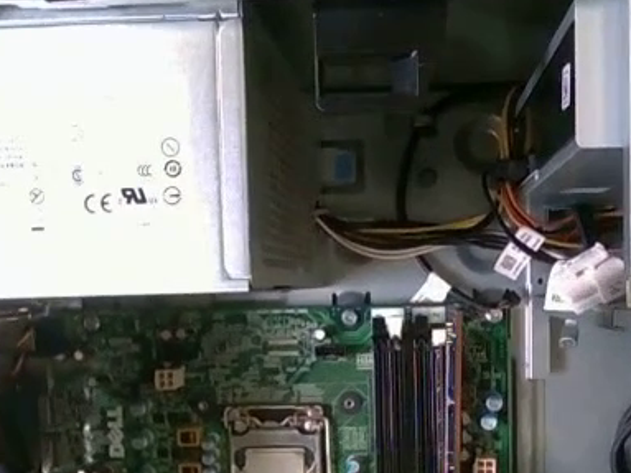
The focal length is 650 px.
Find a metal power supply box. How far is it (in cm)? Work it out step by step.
Pixel: (112, 154)
Edge pixels: (89, 17), (97, 294)
Size in pixels = √((97 − 89)² + (294 − 17)²) = 277 px
True size ≈ 7.7 cm
Depth = focal length × true size / size in pixels = 650 × 7.7 / 277 = 18.1 cm
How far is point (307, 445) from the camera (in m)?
0.329
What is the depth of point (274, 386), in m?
0.332
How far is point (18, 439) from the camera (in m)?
0.273
